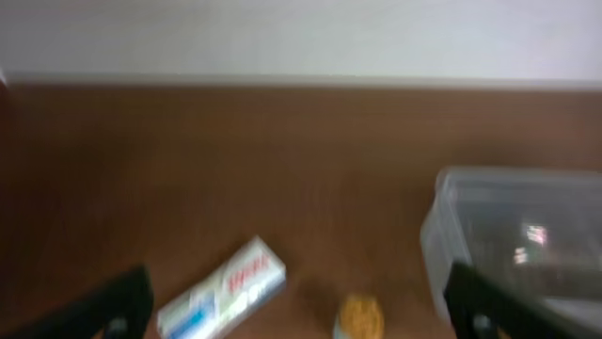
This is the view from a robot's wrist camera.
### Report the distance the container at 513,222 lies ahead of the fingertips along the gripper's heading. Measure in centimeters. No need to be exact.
24

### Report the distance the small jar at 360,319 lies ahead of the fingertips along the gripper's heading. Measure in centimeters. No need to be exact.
11

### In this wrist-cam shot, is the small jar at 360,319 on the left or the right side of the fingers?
right

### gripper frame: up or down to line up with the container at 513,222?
down

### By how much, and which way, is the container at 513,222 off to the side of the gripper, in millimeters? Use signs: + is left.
-259

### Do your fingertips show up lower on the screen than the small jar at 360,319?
no

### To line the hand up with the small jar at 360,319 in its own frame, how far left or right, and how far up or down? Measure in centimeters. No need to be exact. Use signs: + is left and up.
[-5, -16]

